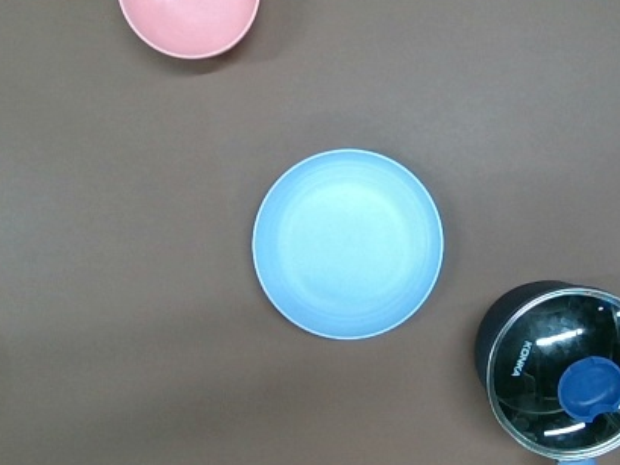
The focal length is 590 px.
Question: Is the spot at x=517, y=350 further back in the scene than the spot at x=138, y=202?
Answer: No

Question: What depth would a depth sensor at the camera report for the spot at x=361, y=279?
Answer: 63.8 cm

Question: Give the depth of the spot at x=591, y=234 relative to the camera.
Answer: 61.9 cm

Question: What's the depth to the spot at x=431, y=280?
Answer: 61.7 cm

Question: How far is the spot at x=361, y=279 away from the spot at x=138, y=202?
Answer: 25.4 cm

